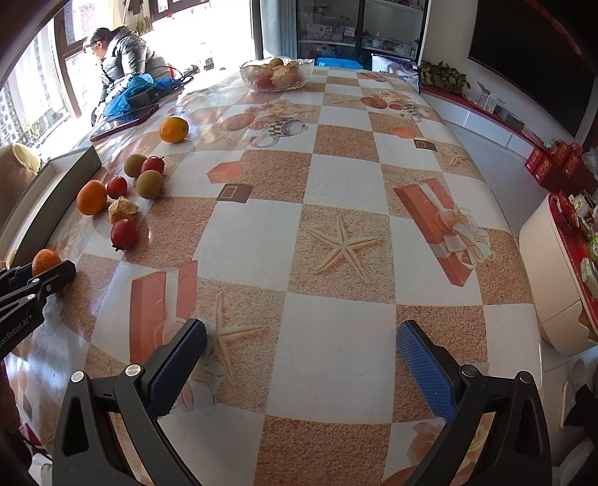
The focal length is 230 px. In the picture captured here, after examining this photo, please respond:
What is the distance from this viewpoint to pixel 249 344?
10.8 centimetres

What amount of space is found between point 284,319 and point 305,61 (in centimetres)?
40.9

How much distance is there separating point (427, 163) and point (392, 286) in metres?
0.144

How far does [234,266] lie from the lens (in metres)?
0.132

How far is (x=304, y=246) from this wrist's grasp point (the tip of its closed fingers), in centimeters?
4.3

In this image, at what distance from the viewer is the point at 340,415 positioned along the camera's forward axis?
0.089 meters

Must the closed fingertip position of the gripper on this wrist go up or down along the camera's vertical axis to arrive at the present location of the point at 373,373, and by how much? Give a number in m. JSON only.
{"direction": "down", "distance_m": 0.022}

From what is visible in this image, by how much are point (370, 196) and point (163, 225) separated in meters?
0.156

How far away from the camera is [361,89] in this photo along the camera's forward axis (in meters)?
0.313

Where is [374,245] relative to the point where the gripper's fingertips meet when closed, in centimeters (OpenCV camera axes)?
(4.5, -4.3, 1.1)

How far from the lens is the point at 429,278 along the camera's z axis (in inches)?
4.98

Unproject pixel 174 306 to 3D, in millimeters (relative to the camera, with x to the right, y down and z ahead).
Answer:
(-74, 30, 117)

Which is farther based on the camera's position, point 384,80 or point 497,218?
point 384,80

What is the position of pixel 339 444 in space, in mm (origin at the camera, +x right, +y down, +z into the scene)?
(18, 88, 80)

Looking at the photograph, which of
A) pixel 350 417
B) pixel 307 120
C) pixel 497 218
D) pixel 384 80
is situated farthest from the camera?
pixel 384 80

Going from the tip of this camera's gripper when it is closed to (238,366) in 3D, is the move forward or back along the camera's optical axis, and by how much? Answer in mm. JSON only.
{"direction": "back", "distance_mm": 27}

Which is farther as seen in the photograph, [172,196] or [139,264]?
[172,196]

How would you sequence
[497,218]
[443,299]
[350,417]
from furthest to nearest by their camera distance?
[497,218]
[443,299]
[350,417]

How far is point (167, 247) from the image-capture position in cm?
13.9

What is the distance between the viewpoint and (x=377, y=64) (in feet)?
3.528

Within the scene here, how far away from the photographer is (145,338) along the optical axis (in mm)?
105

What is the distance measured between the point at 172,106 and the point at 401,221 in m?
0.404

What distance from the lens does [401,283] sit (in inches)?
4.94

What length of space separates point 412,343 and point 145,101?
0.555 m

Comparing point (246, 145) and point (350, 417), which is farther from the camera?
point (246, 145)

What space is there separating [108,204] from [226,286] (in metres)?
0.167

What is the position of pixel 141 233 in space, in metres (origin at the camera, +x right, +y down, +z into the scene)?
(-0.123, -0.017, 0.145)
